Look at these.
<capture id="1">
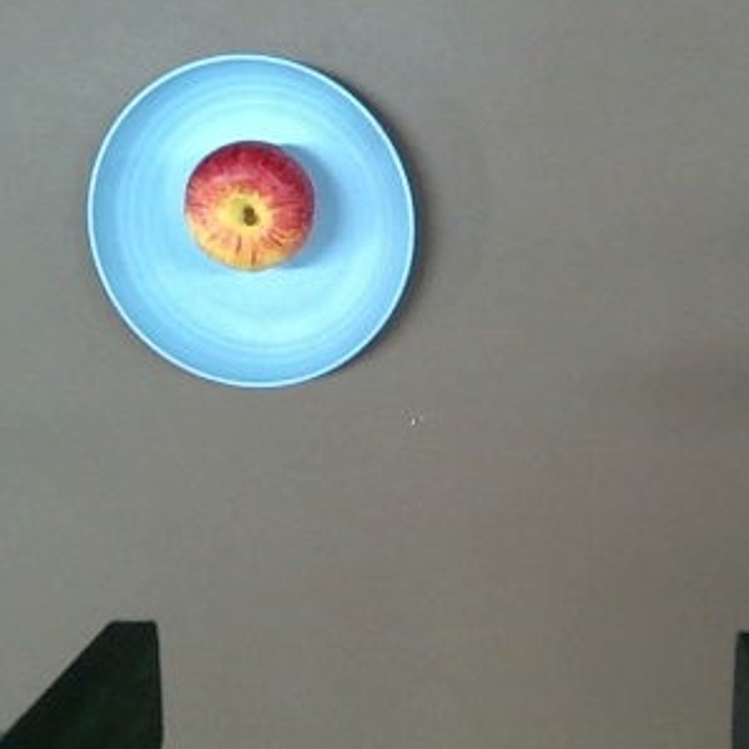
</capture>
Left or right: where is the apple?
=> left
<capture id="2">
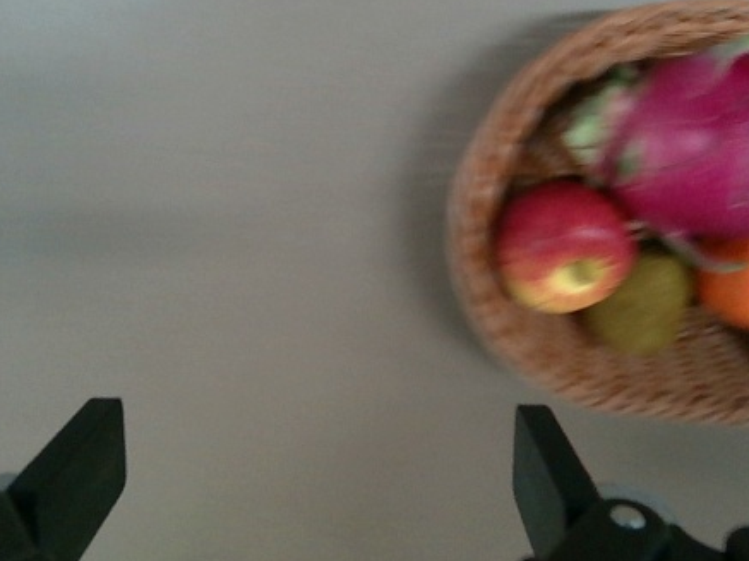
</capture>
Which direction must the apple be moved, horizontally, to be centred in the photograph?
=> left
